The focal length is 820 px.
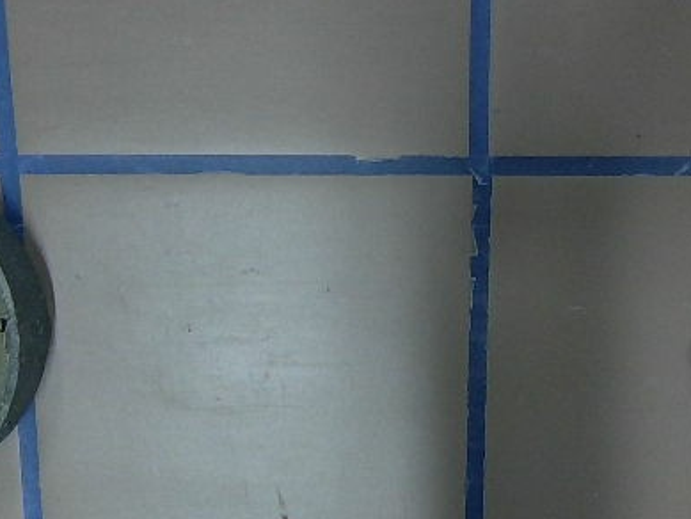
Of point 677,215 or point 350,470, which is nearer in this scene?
point 677,215

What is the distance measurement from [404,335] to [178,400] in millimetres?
126

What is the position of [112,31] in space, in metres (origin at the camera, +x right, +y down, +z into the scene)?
(-0.115, -0.113, 0.419)

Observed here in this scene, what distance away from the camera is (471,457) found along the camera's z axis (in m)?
0.440

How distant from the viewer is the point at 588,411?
0.432 m

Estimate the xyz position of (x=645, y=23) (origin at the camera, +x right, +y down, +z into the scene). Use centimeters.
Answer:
(14.8, -11.6, 40.2)

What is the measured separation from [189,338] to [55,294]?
7.3 cm

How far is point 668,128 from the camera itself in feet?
1.340

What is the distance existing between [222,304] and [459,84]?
16.6 cm

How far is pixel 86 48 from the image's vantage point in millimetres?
421

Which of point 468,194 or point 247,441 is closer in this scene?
point 468,194

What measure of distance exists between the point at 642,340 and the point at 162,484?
270 mm

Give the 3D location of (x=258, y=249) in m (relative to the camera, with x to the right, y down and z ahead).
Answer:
(-0.045, -0.005, 0.431)

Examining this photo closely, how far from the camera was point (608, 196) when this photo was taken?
41.5 centimetres

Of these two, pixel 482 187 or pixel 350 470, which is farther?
pixel 350 470

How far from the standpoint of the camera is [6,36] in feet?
1.387

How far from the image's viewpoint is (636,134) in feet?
1.344

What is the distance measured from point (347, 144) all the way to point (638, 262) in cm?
16.2

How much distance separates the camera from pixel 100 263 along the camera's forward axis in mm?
437

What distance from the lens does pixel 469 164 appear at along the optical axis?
0.417 metres

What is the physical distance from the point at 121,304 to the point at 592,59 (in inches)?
10.70
